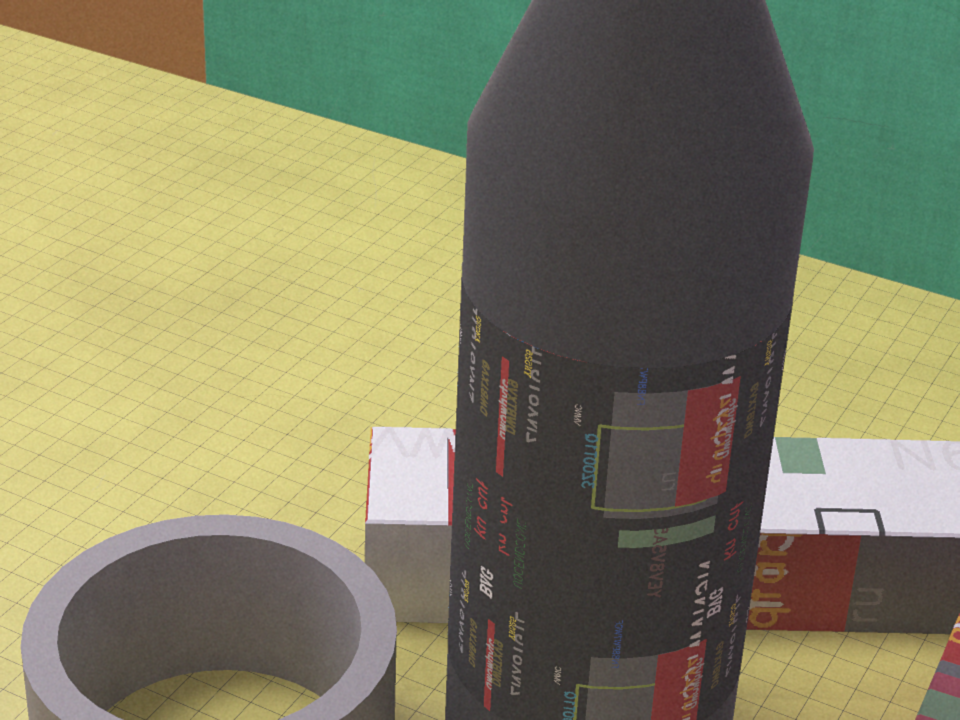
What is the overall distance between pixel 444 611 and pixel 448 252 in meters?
0.215

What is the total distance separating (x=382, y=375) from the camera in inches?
27.53

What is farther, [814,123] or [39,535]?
[814,123]

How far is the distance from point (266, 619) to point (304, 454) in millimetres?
108

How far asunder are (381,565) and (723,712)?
11.5cm

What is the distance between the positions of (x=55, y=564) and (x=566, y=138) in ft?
0.858

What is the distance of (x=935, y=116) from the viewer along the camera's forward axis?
38.56 inches

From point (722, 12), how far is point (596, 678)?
0.164 metres

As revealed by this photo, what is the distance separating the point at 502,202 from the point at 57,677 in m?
0.168

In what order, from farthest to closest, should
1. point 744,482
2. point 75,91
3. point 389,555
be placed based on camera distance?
point 75,91 → point 389,555 → point 744,482

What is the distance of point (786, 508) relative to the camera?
1.911 ft

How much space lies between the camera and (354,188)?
811mm

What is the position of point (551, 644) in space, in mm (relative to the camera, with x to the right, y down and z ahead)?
(17, 67, 480)

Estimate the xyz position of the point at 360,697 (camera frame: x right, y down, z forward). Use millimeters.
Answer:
(-29, 82, 494)

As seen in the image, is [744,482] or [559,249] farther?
[744,482]

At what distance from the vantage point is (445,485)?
0.585 meters

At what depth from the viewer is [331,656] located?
1.808 ft

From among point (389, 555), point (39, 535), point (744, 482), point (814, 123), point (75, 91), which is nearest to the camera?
point (744, 482)

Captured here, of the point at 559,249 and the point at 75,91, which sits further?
the point at 75,91

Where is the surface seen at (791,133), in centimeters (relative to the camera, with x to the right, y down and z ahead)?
(6.6, -4.8, 43.0)

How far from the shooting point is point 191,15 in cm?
320.9

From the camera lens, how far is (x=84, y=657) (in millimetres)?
537

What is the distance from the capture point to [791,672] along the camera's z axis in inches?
22.82
